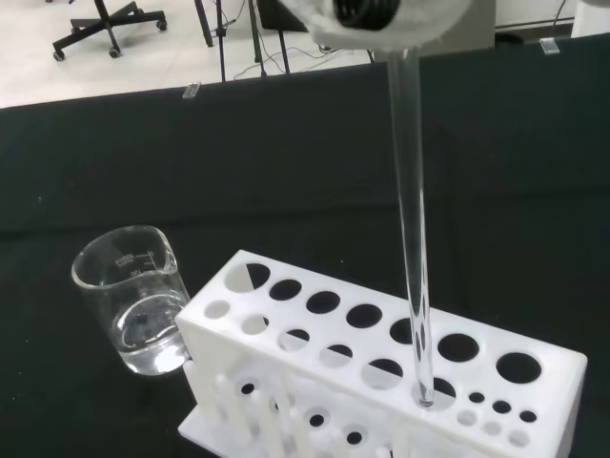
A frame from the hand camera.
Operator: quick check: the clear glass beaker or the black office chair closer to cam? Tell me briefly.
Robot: The clear glass beaker, by the look of it.
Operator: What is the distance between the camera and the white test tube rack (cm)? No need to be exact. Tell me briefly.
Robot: I'd say 33 centimeters.
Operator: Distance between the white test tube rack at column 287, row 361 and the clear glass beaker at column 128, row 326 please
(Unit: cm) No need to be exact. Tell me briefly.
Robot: About 15 centimeters apart.
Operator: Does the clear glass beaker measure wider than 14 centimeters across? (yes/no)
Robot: No
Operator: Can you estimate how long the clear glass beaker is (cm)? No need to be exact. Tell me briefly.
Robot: I'd put the clear glass beaker at 12 centimeters.
